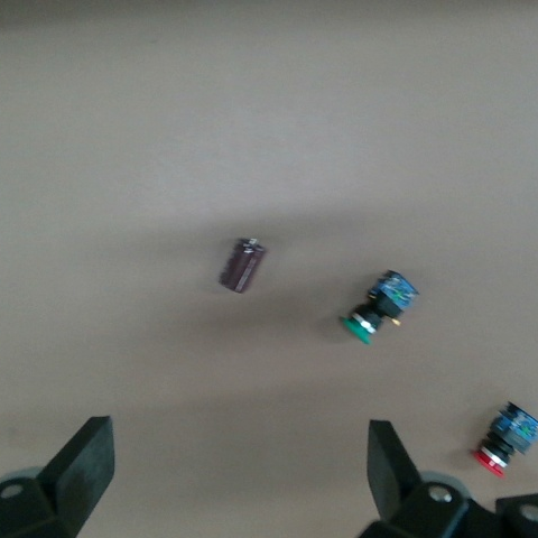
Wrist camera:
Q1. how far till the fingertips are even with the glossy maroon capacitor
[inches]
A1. 11.0

